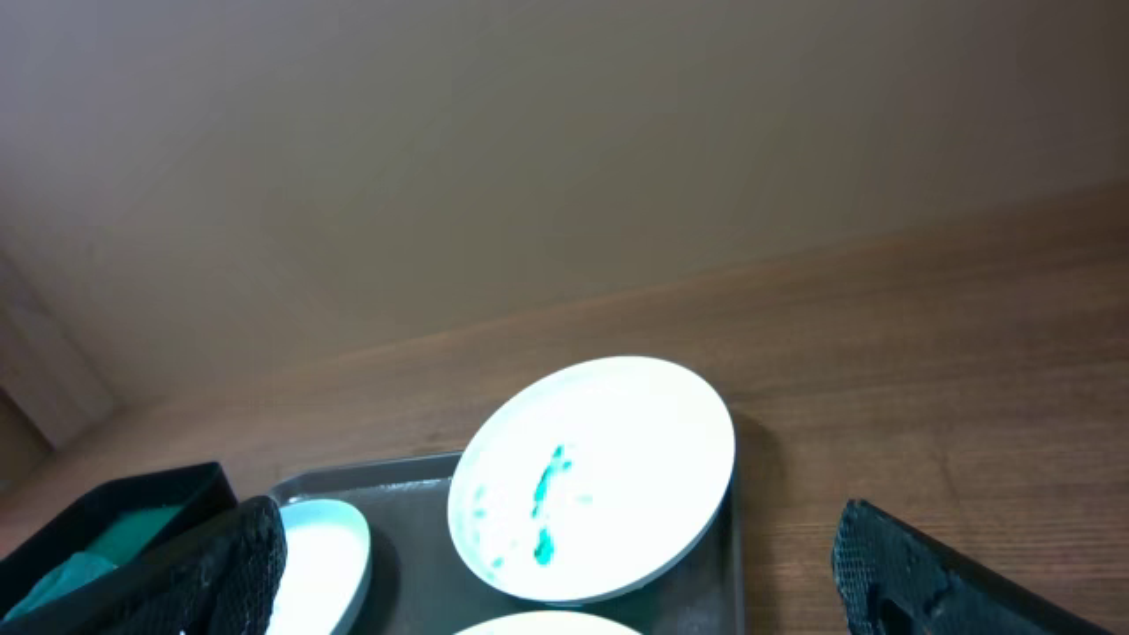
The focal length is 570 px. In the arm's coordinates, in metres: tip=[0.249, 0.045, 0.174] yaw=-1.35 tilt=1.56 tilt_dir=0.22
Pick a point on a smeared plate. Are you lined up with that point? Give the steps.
Smeared plate: pixel (593, 470)
Going straight down, the gripper lands: below the picture
Gap right in the picture ≈ -0.039 m
Gap up in the picture ≈ 0.221 m
Picture right, in the arm's axes = (cos(yaw), sin(yaw)) = (cos(-1.35), sin(-1.35)) = (0.219, -0.976)
Picture up, in the arm's axes = (-sin(yaw), cos(yaw)) = (0.976, 0.219)
Move = gap right × picture right + gap up × picture up = -0.039 × (0.219, -0.976) + 0.221 × (0.976, 0.219) = (0.207, 0.086) m
New position = tip + move = (0.249, 0.045) + (0.207, 0.086) = (0.456, 0.131) m
Distance to move = √(0.207² + 0.086²) = 0.224 m
Lined up (within 0.02 m)? 0.224 ≥ 0.02, so no
